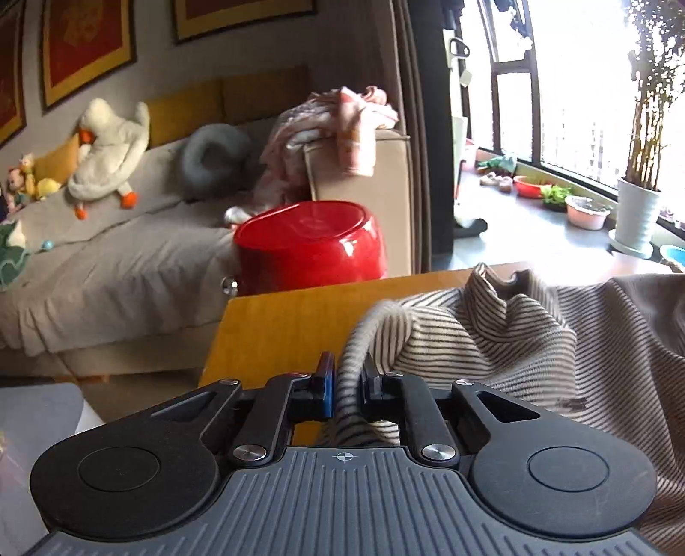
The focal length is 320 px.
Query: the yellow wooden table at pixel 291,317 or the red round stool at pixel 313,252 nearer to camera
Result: The yellow wooden table
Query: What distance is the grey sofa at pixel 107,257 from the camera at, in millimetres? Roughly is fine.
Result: 809 mm
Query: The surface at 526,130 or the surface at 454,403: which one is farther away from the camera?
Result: The surface at 526,130
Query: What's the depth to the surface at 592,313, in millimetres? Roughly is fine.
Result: 185 mm
